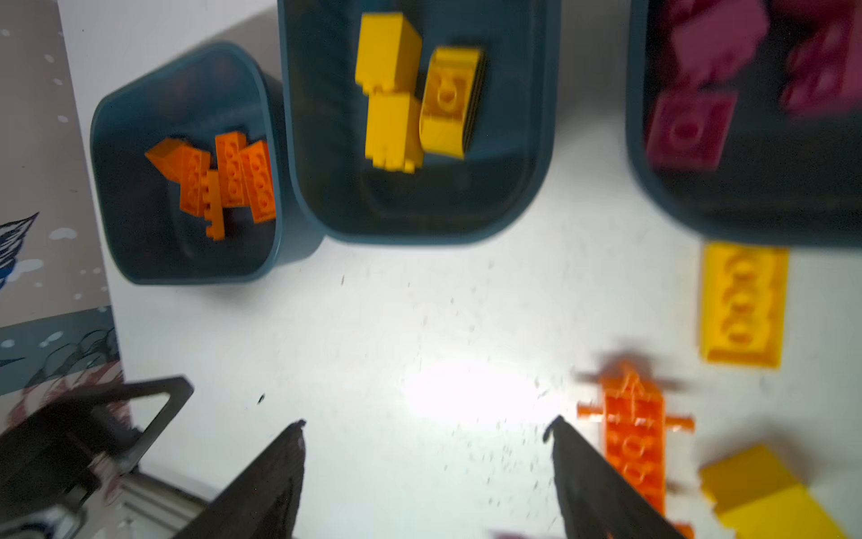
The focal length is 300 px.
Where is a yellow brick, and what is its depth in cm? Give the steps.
Location: (390, 41)
Edge pixels: (358, 51), (419, 57)
Size in the image = √((419 − 358)² + (57 − 51)²) = 61 px
Actual size ≈ 4.3 cm
Depth = focal length × actual size ÷ size in the image = 300 × 4.3 ÷ 61 = 21.1 cm
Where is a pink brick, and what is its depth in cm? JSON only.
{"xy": [689, 124], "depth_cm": 15.6}
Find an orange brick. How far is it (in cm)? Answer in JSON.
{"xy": [256, 154], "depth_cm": 28.7}
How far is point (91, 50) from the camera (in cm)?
39.2
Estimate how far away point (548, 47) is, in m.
0.140
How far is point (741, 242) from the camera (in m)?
0.121
